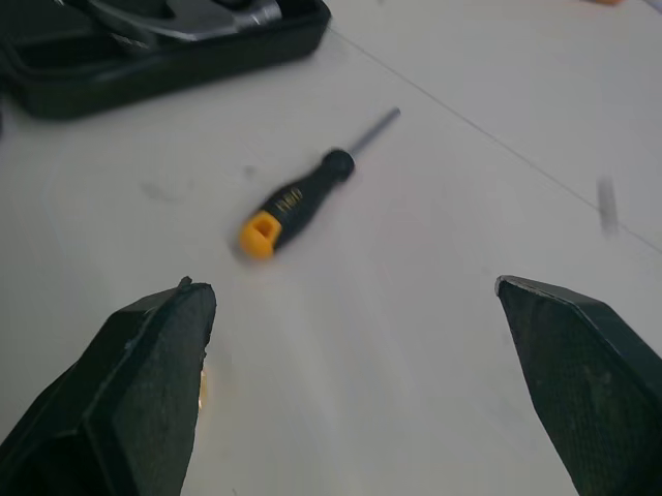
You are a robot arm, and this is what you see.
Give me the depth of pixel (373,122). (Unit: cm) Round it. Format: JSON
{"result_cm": 27}
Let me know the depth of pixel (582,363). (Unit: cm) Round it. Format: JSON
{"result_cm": 7}
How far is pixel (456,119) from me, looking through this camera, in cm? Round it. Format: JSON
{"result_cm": 30}
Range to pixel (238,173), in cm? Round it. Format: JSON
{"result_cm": 23}
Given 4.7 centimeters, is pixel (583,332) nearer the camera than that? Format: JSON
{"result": false}
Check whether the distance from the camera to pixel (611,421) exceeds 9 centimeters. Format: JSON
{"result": false}
